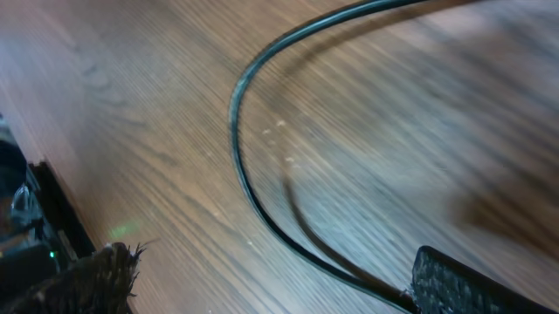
Q1. What's the range from the camera to the spot at pixel (x=335, y=290), in inches?
A1. About 5.8 in from the camera.

Q2. Of the spot at pixel (x=106, y=134) and the spot at pixel (x=348, y=41), which lies nearer to the camera?
A2. The spot at pixel (x=348, y=41) is closest.

Q3. is the spot at pixel (x=93, y=83) further away than 30 in from cam
Return a boolean.
A3. False

Q4. From the camera, how far is the spot at pixel (x=490, y=227), in inches?
A4. Around 4.1 in.

